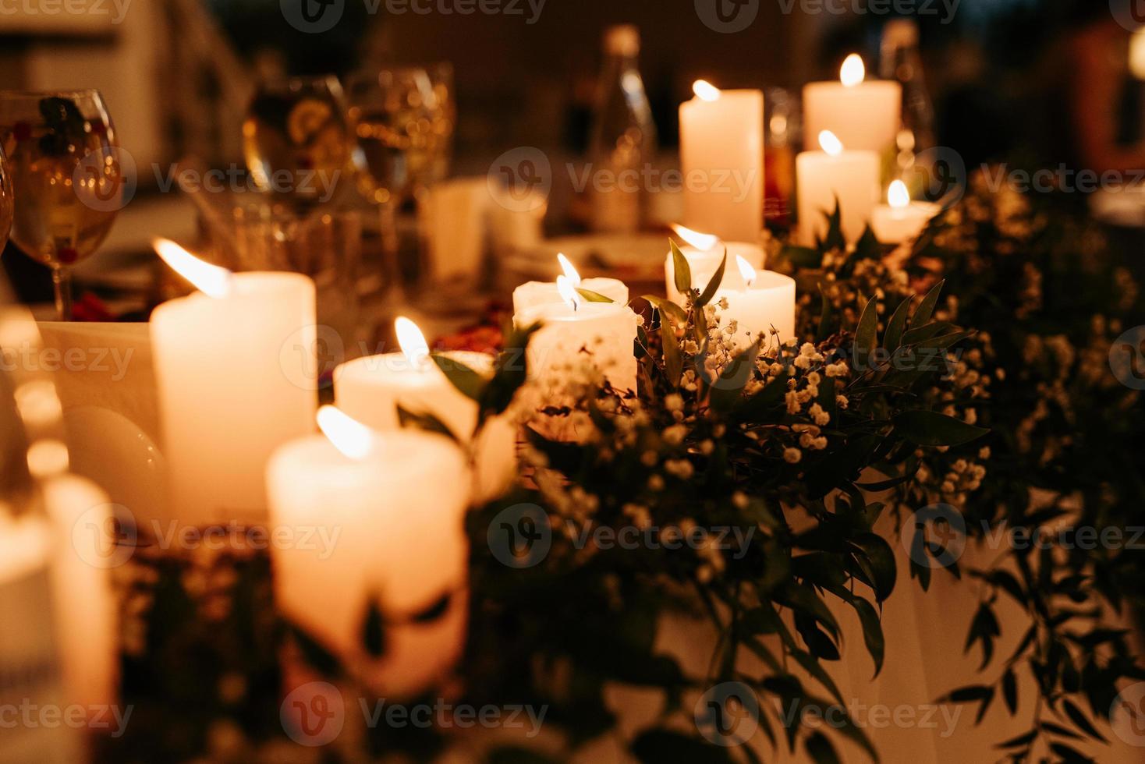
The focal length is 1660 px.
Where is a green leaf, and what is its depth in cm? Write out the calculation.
Location: (934, 428)
Edges: (892, 420), (988, 431)
Apparent size = √((988 - 892)² + (431 - 420)²) = 97 px
Real size ≈ 5.1 cm
Distance from the camera = focal length × real size / apparent size = 1660 × 5.1 / 97 = 87.3 cm
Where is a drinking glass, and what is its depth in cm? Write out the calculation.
Location: (299, 139)
Edges: (295, 78), (303, 205)
Apparent size = √((303 - 295)² + (205 - 78)²) = 127 px
Real size ≈ 9.7 cm
Distance from the camera = focal length × real size / apparent size = 1660 × 9.7 / 127 = 126.8 cm
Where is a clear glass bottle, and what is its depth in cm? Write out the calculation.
Location: (621, 137)
Edges: (616, 231), (625, 26)
Apparent size = √((625 - 616)² + (231 - 26)²) = 205 px
Real size ≈ 22.5 cm
Distance from the camera = focal length × real size / apparent size = 1660 × 22.5 / 205 = 182.2 cm
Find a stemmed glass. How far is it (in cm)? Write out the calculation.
Location: (394, 143)
Edges: (394, 287), (396, 70)
Apparent size = √((396 - 394)² + (287 - 70)²) = 217 px
Real size ≈ 18.1 cm
Distance from the camera = focal length × real size / apparent size = 1660 × 18.1 / 217 = 138.5 cm
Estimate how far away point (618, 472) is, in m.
0.773
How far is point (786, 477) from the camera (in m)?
0.855
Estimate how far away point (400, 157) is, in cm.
137.8
